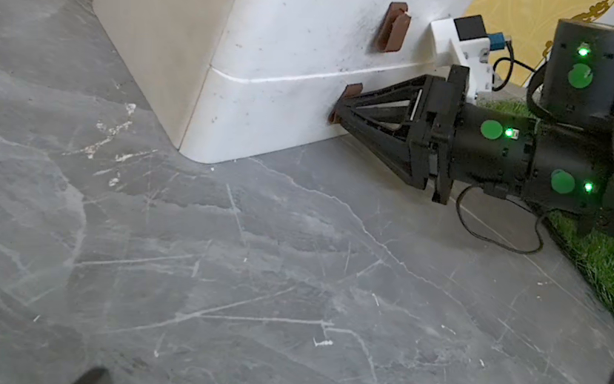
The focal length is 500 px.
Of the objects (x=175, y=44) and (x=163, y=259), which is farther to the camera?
(x=175, y=44)

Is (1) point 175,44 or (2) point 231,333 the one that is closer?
(2) point 231,333

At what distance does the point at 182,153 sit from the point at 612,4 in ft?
2.394

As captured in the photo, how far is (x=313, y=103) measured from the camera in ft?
1.325

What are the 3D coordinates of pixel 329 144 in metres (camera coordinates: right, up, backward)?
(0.022, 0.043, -0.453)

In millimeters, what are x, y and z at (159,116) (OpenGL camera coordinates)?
(-109, 55, -381)

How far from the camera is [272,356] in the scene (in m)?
0.307

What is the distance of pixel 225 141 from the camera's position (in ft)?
1.221

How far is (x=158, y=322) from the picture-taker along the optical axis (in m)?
0.292

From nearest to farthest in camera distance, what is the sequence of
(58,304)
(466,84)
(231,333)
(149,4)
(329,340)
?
(58,304) → (231,333) → (329,340) → (149,4) → (466,84)

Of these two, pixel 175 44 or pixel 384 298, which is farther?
pixel 384 298

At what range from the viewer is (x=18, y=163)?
31.5 centimetres

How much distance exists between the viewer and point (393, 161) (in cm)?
41.7

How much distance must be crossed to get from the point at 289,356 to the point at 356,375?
0.045 metres

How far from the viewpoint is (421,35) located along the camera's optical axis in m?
0.428

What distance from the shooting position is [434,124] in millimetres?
376

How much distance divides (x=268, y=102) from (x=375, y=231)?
0.132 meters

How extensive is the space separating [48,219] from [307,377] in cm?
17.1

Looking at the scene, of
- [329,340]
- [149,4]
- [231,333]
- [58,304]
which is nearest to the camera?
[58,304]

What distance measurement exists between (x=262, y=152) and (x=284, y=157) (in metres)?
0.020

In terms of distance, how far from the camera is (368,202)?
16.71 inches

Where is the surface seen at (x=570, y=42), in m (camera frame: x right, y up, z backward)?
(0.189, 0.100, -0.329)

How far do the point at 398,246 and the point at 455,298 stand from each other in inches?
2.27
